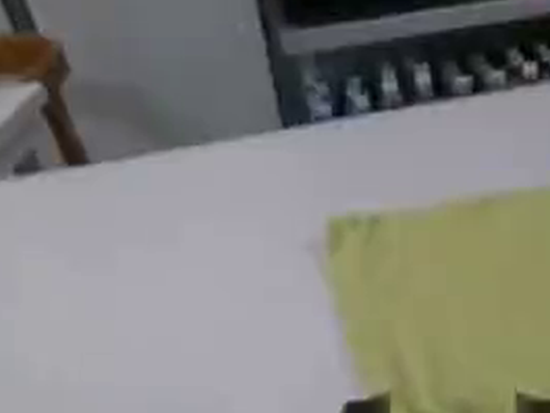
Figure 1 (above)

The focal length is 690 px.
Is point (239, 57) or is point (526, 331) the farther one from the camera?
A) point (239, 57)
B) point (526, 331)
A
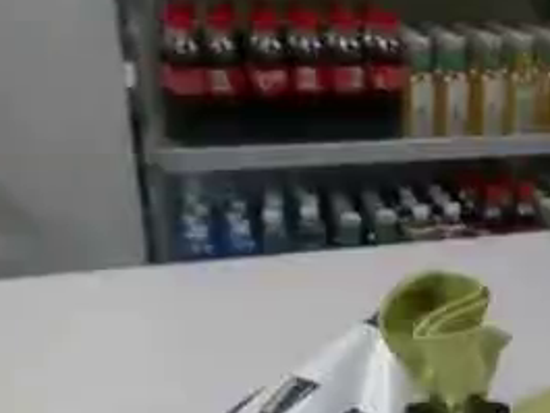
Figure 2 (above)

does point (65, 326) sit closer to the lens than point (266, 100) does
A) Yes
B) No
A
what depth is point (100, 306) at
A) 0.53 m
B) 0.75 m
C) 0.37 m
A
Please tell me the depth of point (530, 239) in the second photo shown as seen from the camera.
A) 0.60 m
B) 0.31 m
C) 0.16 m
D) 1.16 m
A
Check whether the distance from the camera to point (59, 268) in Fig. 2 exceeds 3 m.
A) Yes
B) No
B
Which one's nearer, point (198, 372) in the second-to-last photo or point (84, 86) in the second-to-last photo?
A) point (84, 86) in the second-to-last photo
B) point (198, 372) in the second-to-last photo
B
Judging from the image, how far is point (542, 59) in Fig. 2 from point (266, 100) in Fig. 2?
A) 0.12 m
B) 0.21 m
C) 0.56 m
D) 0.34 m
C
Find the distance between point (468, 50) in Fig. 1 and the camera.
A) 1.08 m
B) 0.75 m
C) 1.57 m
C
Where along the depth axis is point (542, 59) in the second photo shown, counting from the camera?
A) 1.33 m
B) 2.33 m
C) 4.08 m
A
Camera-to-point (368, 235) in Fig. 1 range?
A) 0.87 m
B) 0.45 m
B
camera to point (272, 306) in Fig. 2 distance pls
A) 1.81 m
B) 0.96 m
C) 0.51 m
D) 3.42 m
C
